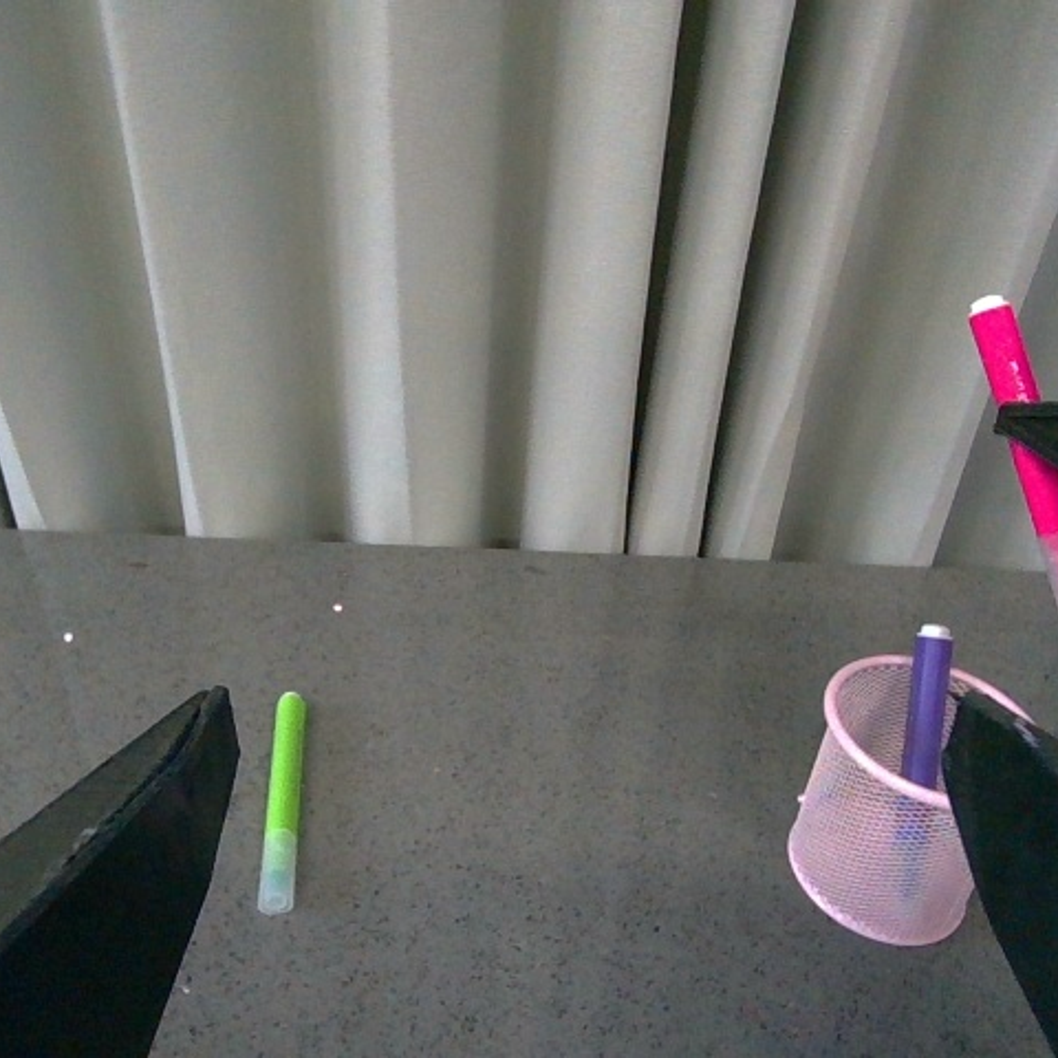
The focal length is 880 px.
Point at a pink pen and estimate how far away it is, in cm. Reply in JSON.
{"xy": [1030, 461], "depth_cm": 30.1}
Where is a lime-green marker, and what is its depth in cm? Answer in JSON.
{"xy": [281, 796], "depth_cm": 43.1}
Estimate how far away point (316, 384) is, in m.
0.64
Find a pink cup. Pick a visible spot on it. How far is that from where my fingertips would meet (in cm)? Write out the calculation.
Where the fingertips would meet: pixel (579, 726), depth ≈ 10.2 cm
Pink cup: pixel (884, 805), depth ≈ 35.3 cm
Forward = object depth - fingertip depth = 35.3 - 10.2 = 25.1 cm
Right of the fingertips ≈ 14.6 cm
Down from the fingertips ≈ 8.5 cm
Straight-line distance = √(forward² + right² + down²) = √(25.1² + 14.6² + 8.5²) = 30.3 cm
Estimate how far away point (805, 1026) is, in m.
0.35
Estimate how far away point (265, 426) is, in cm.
63.4
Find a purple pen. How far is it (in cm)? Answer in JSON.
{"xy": [929, 702], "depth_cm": 38.5}
